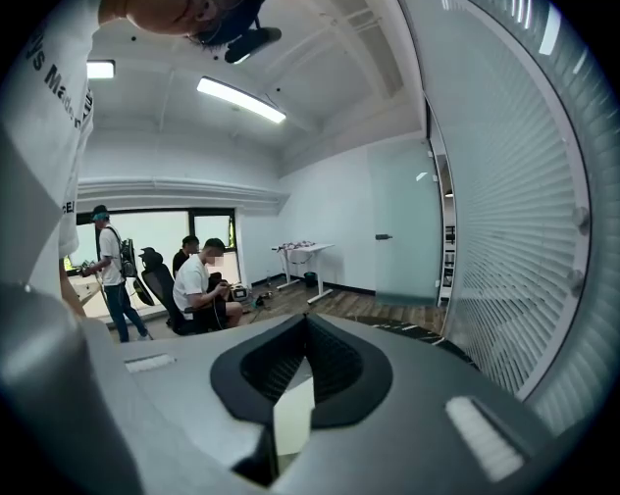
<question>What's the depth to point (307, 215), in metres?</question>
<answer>2.957 metres.</answer>
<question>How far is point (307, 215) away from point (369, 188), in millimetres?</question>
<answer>1319 millimetres.</answer>
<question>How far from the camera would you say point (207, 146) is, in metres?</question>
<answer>2.039 metres.</answer>
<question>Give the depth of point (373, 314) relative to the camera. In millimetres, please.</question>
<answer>1780 millimetres.</answer>
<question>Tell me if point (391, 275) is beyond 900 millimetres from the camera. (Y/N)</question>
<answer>Y.</answer>
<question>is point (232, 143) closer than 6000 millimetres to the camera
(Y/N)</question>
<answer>Y.</answer>
